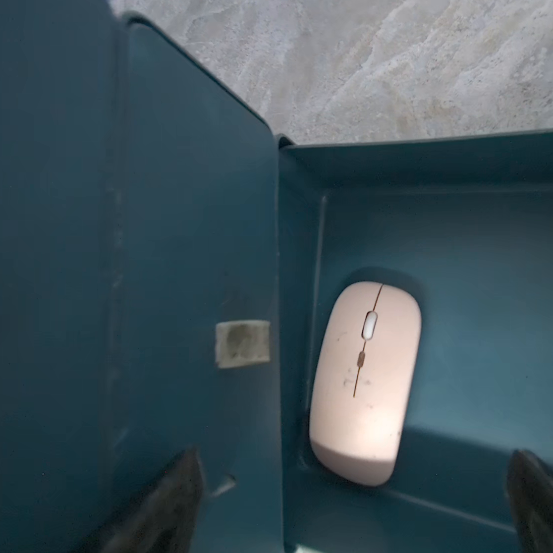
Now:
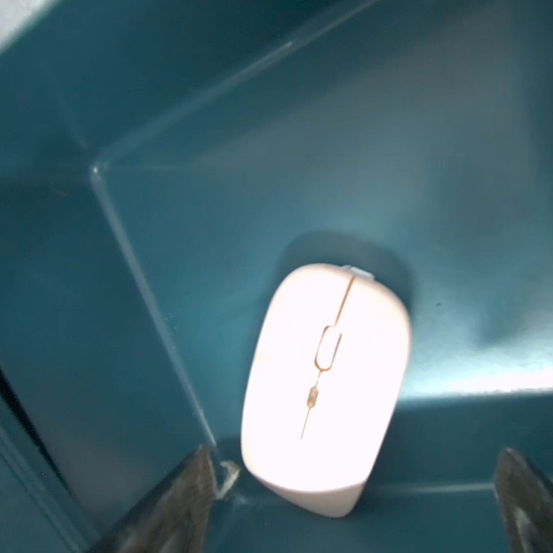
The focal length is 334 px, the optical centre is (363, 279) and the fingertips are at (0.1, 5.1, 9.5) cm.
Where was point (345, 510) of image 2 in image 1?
[375, 481]
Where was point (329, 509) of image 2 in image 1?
[362, 477]
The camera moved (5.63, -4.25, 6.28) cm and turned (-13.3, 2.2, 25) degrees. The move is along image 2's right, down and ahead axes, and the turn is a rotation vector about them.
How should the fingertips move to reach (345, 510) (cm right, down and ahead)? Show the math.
Match in image 1: (375, 481)
Lens distortion: small
Corrected for the turn = (375, 481) rotated by (13.3, -2.2, -25) degrees = (422, 370)
Disparity in y = 370 - 510 = -140 px
Pixels from centre = 370 - 279 = 91 px
Depth = (focal length * move down - pixels from centre * move ahead) / disparity = (334 * (-4.25) - 91 * 6.28) / (-140) = (-1419.5 - 571.48) / (-140) = -1990.98 / (-140) = 14.2 cm
Right of the camera: about -0.8 cm
Down from the camera: about 9.2 cm
Offset = (right, down, depth) - fingertips = (-0.8, 9.2, 14.2) - (0.1, 5.1, 9.5) = (-0.9, 4.1, 4.7) cm
If I closed now, would that point be between the fingertips? no
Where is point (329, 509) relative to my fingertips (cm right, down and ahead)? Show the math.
Match in image 1: (362, 477)
Lens distortion: small
Corrected for the turn = (362, 477) rotated by (13.3, -2.2, -25) degrees = (410, 372)
Disparity in y = 372 - 509 = -137 px
Pixels from centre = 372 - 279 = 93 px
Depth = (focal length * move down - pixels from centre * move ahead) / disparity = (334 * (-4.25) - 93 * 6.28) / (-137) = (-1419.5 - 584.04) / (-137) = -2003.54 / (-137) = 14.6 cm
Right of the camera: about -1.5 cm
Down from the camera: about 9.4 cm
Offset = (right, down, depth) - fingertips = (-1.5, 9.4, 14.6) - (0.1, 5.1, 9.5) = (-1.6, 4.3, 5.1) cm
If I closed now, would that point be between the fingertips? no
